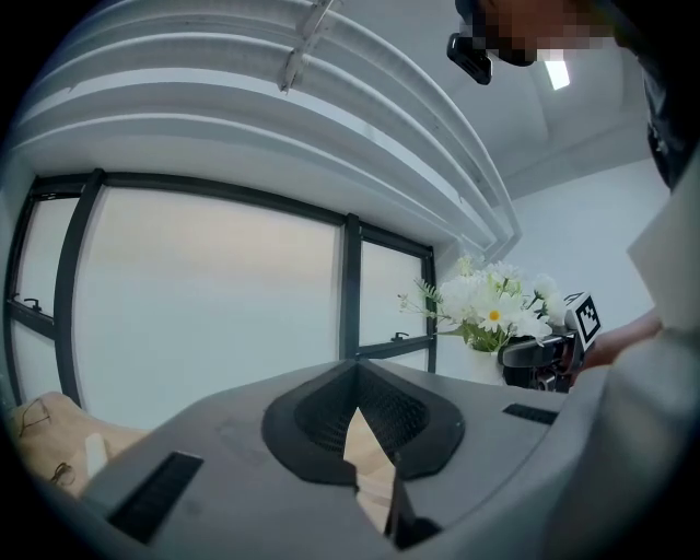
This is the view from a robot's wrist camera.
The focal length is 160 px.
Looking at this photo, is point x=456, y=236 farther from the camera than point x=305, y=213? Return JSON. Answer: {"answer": true}
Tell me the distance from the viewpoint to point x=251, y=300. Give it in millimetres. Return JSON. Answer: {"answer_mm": 709}
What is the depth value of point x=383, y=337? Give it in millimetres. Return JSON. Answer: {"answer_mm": 1080}
